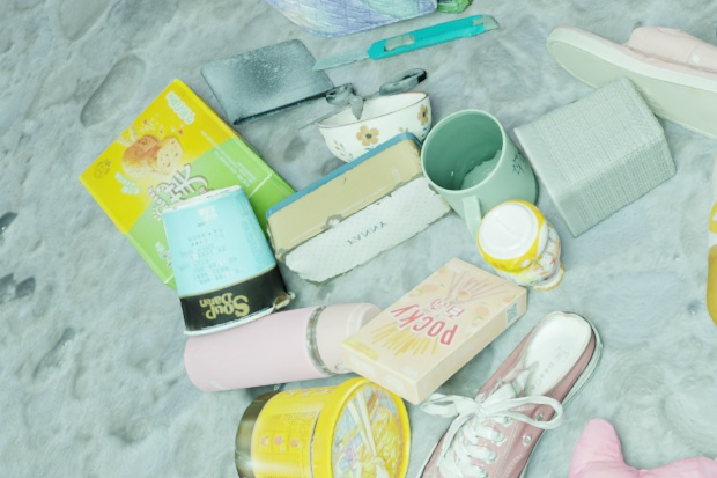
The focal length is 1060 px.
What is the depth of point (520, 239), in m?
0.894
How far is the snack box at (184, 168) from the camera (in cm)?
113.2
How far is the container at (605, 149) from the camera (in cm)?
95.7
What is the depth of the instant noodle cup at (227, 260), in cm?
100.7
